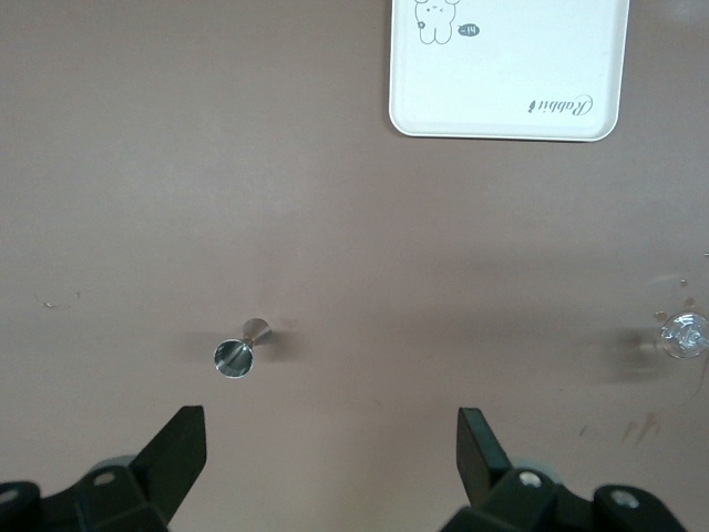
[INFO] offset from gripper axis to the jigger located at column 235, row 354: 13.6 centimetres left / 6.7 centimetres down
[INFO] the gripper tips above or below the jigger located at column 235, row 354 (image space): below
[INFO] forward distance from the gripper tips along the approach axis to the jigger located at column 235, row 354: 33.9 centimetres
